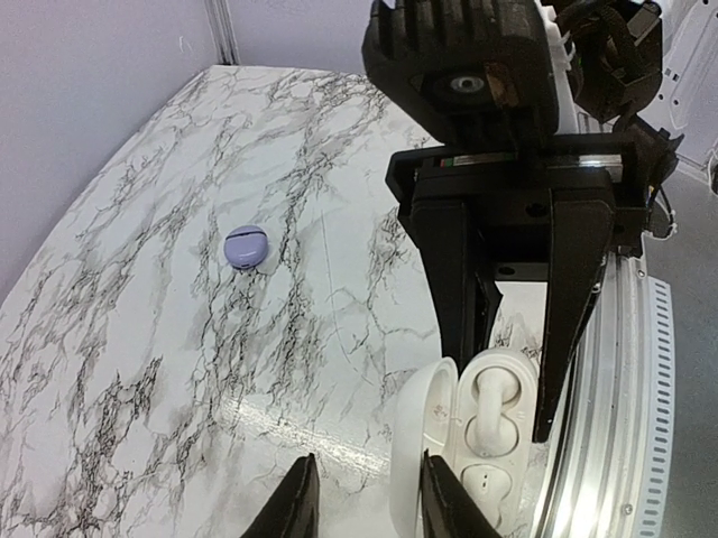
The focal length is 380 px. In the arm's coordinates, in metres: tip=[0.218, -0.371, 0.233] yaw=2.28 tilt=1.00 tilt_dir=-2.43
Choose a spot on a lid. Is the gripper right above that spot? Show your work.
Lid: at (424, 402)
Where the gripper would land: (370, 487)
Offset right in the image ≈ 0.015 m
Offset up in the image ≈ 0.019 m
Image right, in the arm's axes = (cos(yaw), sin(yaw)) = (cos(2.28), sin(2.28)) = (-0.651, 0.759)
Image up, in the arm's axes = (-sin(yaw), cos(yaw)) = (-0.759, -0.651)
Move = offset right × image right + offset up × image up = 0.015 × (-0.651, 0.759) + 0.019 × (-0.759, -0.651) = (-0.024, -0.001) m
New position = tip + move = (0.218, -0.371) + (-0.024, -0.001) = (0.194, -0.372) m
Distance to move = √((-0.024)² + (-0.001)²) = 0.024 m
Lined up (within 0.02 m)? 0.024 ≥ 0.02, so no
